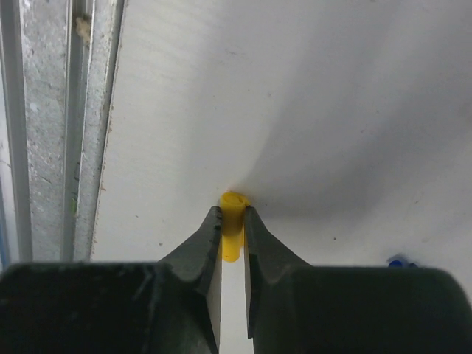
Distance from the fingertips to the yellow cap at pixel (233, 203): 11 mm.
